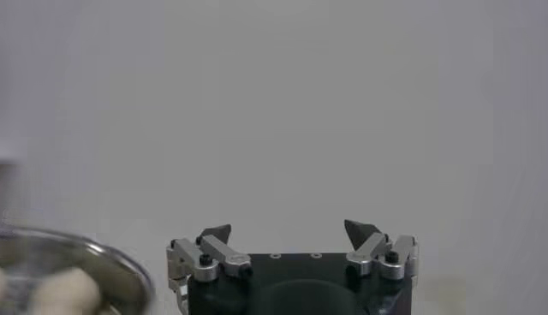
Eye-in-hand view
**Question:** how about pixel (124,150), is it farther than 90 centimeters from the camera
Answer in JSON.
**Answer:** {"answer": false}

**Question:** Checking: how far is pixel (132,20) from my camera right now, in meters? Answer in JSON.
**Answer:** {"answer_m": 0.818}

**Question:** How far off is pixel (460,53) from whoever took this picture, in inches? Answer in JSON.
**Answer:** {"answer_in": 22.3}

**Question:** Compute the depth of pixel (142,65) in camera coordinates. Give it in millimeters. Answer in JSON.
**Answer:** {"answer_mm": 778}

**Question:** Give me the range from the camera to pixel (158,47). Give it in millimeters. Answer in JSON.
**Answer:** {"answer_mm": 776}

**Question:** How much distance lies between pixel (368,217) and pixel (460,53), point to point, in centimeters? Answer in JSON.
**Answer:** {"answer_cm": 38.1}

